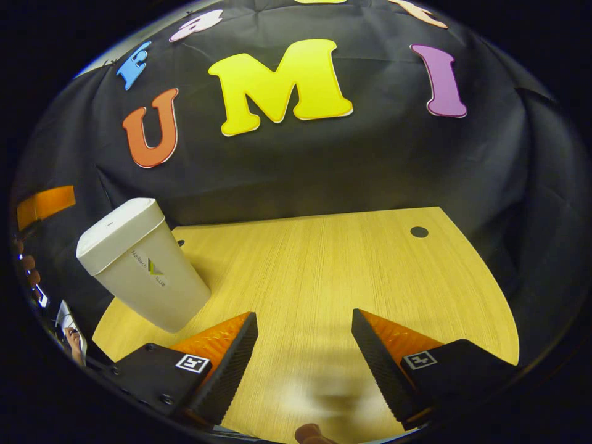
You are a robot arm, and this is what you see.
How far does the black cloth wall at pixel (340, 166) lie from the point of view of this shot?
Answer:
0.526 meters
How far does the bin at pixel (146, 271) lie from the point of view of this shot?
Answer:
0.281 meters
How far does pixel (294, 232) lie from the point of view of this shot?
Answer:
0.610 meters
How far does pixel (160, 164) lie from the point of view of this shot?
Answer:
0.571 meters
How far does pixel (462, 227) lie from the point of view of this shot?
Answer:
0.552 meters
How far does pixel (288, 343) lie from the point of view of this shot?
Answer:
0.296 meters
